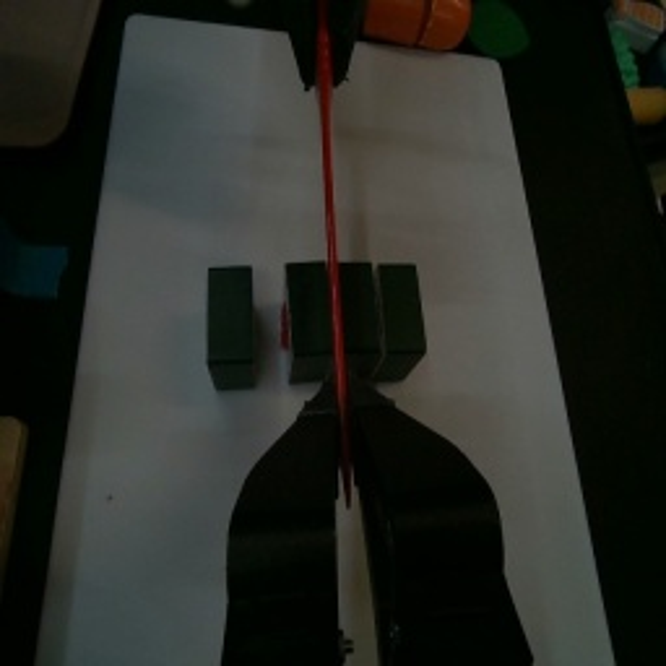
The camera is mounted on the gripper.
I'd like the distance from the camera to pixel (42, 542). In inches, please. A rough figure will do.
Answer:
7 inches.
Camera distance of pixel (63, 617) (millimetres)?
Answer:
161 millimetres.
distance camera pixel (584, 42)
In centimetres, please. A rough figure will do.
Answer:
31 centimetres.
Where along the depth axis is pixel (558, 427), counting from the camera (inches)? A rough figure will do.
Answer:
8 inches.
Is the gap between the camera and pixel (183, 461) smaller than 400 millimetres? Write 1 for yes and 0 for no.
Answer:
1
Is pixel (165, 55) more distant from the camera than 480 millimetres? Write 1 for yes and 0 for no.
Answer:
0
